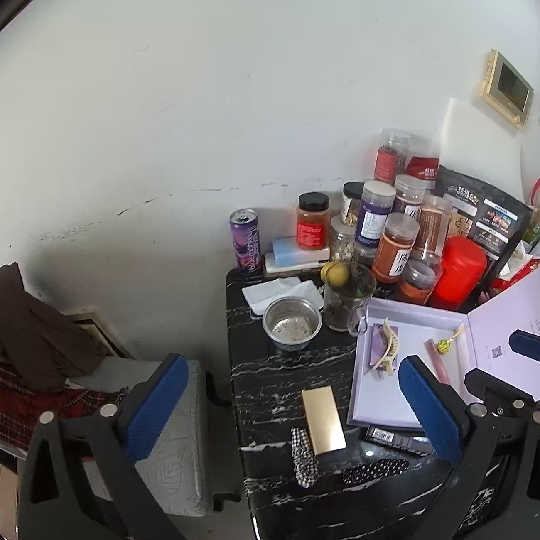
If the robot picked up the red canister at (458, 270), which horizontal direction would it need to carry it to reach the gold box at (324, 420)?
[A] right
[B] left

[B] left

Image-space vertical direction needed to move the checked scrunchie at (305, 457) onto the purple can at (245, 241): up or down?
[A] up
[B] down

[A] up

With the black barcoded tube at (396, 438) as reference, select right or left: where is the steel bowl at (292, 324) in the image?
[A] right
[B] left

[B] left

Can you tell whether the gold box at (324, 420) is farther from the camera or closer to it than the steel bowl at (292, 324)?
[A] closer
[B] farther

[A] closer

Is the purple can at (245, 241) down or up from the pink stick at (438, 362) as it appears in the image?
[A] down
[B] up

[B] up

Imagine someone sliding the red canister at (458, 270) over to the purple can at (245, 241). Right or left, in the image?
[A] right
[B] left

[B] left

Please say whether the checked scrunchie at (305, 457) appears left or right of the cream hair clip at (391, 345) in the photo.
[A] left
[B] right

[A] left

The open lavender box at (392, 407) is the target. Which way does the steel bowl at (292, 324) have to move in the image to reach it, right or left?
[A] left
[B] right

[B] right

